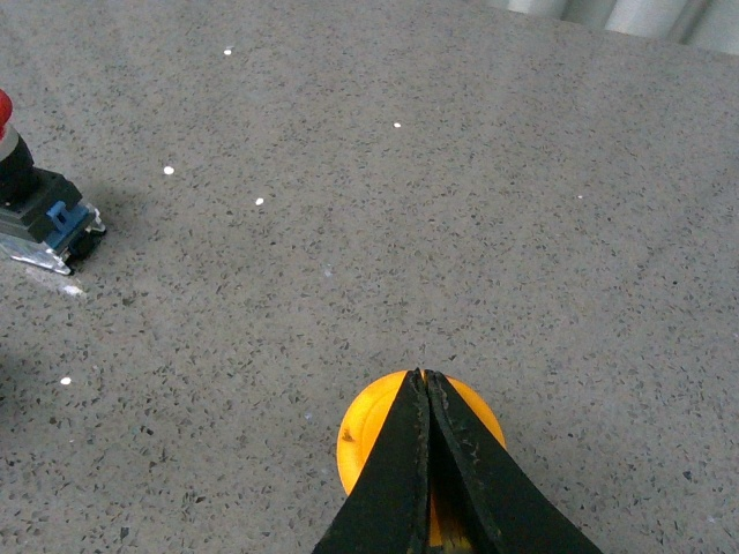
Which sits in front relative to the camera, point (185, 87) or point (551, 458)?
Point (551, 458).
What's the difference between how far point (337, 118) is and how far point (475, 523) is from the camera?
22.6 centimeters.
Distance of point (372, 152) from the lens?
27.2 centimeters.
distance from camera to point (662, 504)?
17.1 centimeters.
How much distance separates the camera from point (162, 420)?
18.0 centimeters.
